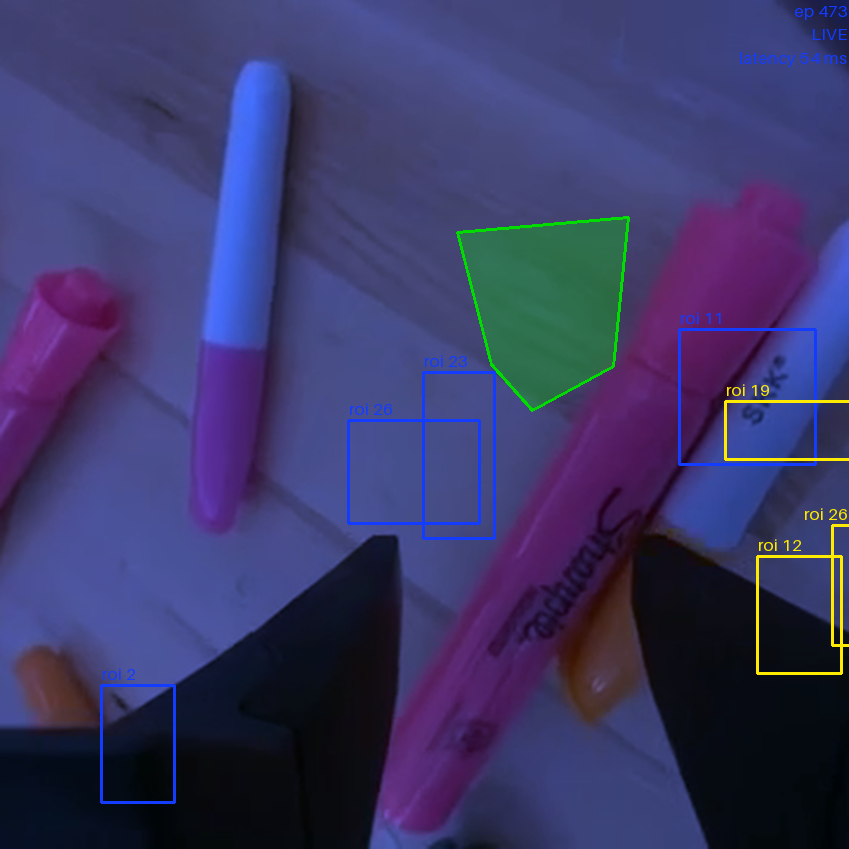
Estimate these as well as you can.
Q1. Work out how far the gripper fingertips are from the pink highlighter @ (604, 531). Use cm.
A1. 1.6cm.

